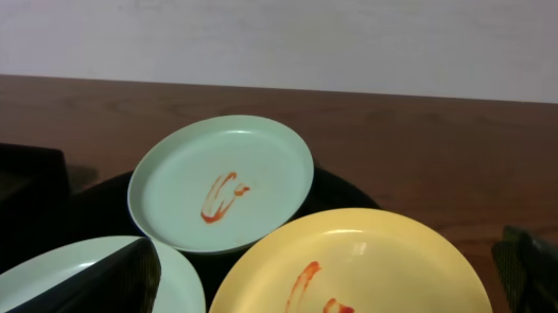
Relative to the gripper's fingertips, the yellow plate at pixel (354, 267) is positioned 29 mm right, 141 mm down and 136 mm forward.
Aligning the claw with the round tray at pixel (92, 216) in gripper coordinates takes 224 mm left and 144 mm down.
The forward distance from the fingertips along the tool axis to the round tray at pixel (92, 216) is 201 mm.
